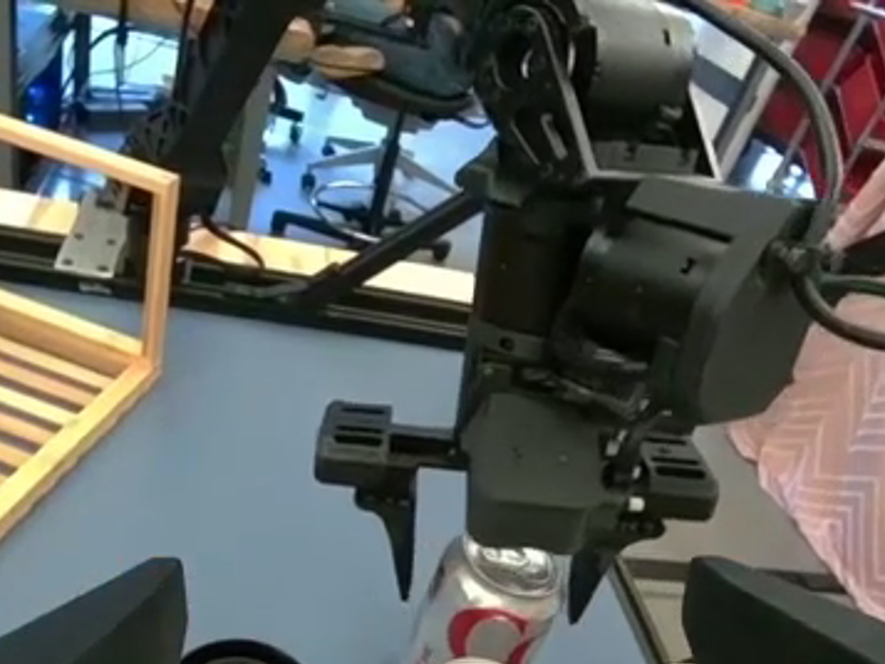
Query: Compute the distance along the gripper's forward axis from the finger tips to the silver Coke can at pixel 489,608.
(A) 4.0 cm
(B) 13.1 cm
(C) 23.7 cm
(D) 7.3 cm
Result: (C) 23.7 cm
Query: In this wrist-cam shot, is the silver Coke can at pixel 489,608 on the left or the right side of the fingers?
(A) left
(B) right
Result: (B) right
